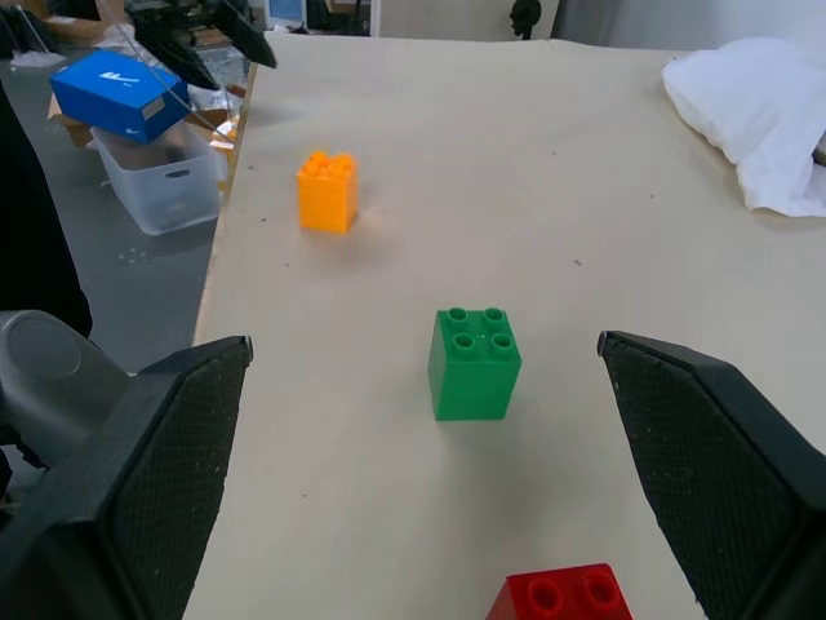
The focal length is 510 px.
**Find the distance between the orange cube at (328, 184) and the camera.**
The orange cube at (328, 184) sits about 30.9 cm away.

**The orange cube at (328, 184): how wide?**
Maybe 3.7 cm.

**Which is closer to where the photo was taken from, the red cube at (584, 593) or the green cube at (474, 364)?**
The closer one is the red cube.

